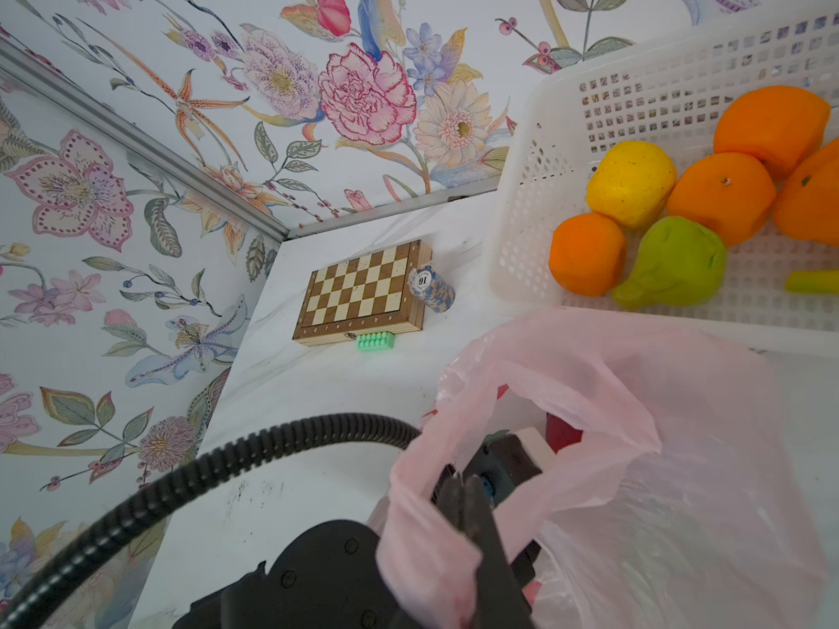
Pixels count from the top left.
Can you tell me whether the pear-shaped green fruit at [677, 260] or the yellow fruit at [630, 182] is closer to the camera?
the pear-shaped green fruit

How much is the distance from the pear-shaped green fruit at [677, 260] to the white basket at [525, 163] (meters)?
roughly 0.170 m

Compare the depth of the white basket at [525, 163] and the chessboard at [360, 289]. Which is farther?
the chessboard

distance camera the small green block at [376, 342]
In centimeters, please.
roughly 48.7 cm

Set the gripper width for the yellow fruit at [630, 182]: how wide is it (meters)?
roughly 0.067 m

